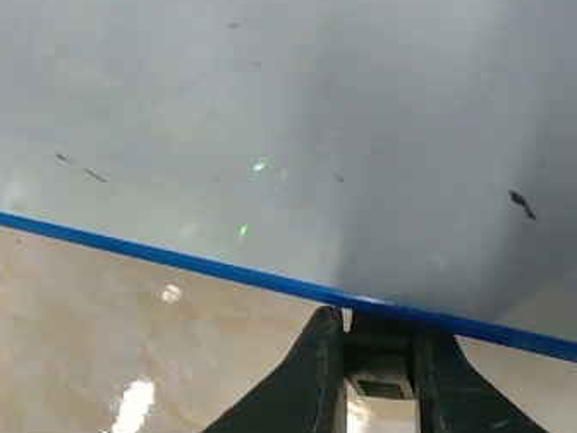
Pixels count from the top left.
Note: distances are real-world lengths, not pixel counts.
- pixel column 184, row 7 / pixel column 541, row 378 distance: 4.5 inches.
- lens-to-pixel column 31, row 304 distance: 8.0 inches.
- deeper object, pixel column 174, row 394 vs pixel column 541, row 378: Pixel column 174, row 394.
- depth order pixel column 272, row 387 vs pixel column 184, row 7 - farther: Pixel column 184, row 7.
